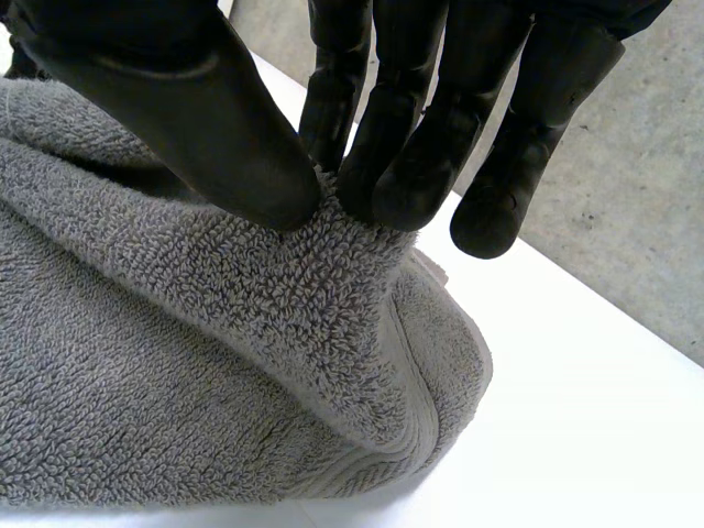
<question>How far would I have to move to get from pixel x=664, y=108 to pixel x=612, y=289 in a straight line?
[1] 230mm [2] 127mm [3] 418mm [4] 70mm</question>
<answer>1</answer>
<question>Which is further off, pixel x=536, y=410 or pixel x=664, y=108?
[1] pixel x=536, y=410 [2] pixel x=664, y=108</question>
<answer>2</answer>
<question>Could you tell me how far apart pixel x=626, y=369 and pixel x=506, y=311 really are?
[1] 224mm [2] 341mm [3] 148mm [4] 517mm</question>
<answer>3</answer>
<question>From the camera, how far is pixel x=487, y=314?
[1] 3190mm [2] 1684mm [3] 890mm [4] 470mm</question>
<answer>4</answer>
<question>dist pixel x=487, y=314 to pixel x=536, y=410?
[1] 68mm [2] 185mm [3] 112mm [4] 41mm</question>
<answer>3</answer>
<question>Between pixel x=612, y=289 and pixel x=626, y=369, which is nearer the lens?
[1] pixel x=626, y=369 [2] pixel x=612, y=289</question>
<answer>1</answer>
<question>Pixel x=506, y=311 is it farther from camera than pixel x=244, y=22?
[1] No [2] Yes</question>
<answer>1</answer>
